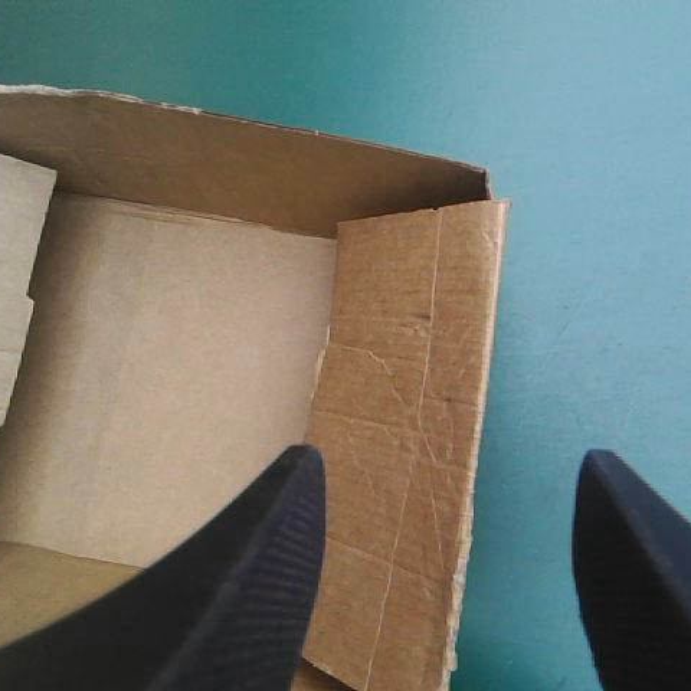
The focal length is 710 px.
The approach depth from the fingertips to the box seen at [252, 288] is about 22.7 centimeters.
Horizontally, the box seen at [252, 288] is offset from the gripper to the left.
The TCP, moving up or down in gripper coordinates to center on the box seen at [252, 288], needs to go 3.9 centimeters down.
